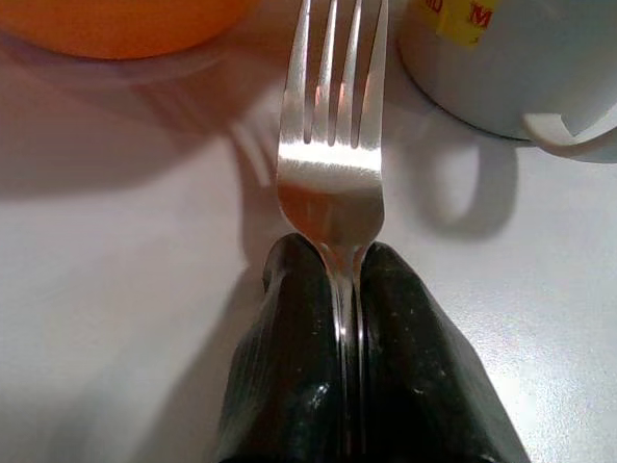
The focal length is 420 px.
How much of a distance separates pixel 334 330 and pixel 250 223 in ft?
0.169

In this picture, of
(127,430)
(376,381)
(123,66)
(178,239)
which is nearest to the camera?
(376,381)

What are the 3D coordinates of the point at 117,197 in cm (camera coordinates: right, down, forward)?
(-5.1, -0.9, 11.2)

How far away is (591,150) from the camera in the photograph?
8.8 centimetres

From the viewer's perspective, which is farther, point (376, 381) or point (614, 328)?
point (614, 328)

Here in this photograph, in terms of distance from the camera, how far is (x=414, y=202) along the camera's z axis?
124mm

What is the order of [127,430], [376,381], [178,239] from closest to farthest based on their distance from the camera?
1. [376,381]
2. [127,430]
3. [178,239]

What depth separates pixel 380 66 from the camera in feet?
0.372

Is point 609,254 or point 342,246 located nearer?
point 342,246

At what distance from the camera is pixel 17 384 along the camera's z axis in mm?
87

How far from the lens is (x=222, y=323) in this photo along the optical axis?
0.319 ft

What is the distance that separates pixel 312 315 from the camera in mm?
66

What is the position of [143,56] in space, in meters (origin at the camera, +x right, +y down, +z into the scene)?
(-0.053, -0.056, 0.134)

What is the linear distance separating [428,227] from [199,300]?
0.066 metres

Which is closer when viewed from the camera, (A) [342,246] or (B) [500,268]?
(A) [342,246]

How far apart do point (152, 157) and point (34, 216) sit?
0.110 ft

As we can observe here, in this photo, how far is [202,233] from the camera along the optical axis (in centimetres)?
10.9

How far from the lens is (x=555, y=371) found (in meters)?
0.103

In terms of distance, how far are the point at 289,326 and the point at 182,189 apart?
6.5 cm

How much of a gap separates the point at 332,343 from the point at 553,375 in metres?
0.069

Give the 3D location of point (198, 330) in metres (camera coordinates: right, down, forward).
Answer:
(-0.025, 0.023, 0.096)

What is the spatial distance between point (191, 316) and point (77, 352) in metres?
0.025

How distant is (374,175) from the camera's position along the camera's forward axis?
10.2cm
